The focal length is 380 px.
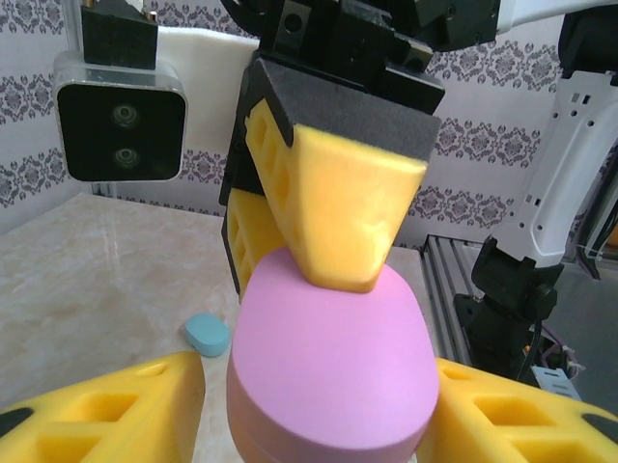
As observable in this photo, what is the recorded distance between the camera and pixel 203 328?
1.476 feet

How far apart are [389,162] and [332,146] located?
1.4 cm

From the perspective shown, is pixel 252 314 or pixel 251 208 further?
pixel 251 208

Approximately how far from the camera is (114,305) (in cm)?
50.5

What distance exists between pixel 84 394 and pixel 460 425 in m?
0.065

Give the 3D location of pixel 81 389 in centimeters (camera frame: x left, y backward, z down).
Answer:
(4.0, -6.8, 2.8)

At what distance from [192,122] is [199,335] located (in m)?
0.332

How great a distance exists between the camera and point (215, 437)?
35.7cm

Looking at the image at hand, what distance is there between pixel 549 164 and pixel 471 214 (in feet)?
1.266

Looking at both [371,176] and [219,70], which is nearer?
[371,176]

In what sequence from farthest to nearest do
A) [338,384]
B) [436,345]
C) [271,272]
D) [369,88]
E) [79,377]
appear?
[436,345] > [79,377] > [369,88] > [271,272] > [338,384]

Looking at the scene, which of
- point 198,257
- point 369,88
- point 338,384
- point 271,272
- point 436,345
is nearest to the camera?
point 338,384

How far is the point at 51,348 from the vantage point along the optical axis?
0.429m

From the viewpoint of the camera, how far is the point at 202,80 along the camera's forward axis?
150 mm

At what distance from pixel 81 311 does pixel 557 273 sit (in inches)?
22.73

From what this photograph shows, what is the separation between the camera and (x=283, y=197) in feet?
0.317

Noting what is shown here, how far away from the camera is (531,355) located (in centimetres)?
45.5

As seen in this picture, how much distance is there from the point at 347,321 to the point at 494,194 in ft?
2.477

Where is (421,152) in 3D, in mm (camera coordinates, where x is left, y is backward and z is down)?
(-30, -96, -21)

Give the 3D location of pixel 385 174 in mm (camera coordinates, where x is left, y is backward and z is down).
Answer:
(-19, -89, -14)

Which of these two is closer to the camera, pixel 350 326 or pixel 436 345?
pixel 350 326

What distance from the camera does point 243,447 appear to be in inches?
2.53

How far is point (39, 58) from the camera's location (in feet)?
2.156
